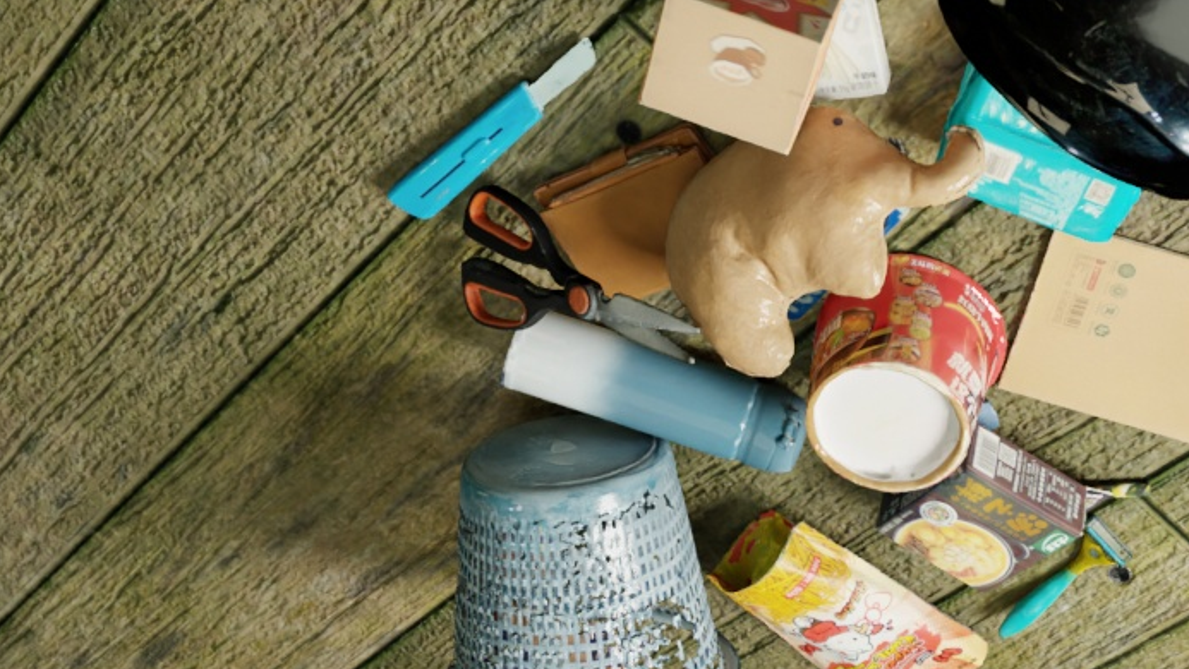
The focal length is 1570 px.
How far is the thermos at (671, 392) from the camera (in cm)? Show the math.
Edges: (508, 345), (805, 440)
Physical size parallel to the image plane ~ 22.4 cm
Apparent size = sqrt((805 - 508)**2 + (440 - 345)**2) = 312 px
Depth = focal length * physical size / apparent size = 1570 * 22.4 / 312 = 112.7 cm
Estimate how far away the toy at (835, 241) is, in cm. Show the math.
Edges: (709, 346), (970, 130)
Physical size parallel to the image plane ~ 21.0 cm
Apparent size = sqrt((970 - 709)**2 + (346 - 130)**2) = 339 px
Depth = focal length * physical size / apparent size = 1570 * 21.0 / 339 = 97.3 cm
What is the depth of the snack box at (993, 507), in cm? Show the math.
Edges: (879, 530), (1109, 494)
Physical size parallel to the image plane ~ 16.6 cm
Apparent size = sqrt((1109 - 879)**2 + (530 - 494)**2) = 233 px
Depth = focal length * physical size / apparent size = 1570 * 16.6 / 233 = 111.9 cm
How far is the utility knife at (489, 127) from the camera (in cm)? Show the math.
Edges: (403, 211), (593, 46)
Physical size parallel to the image plane ~ 17.0 cm
Apparent size = sqrt((593 - 403)**2 + (211 - 46)**2) = 252 px
Depth = focal length * physical size / apparent size = 1570 * 17.0 / 252 = 105.9 cm
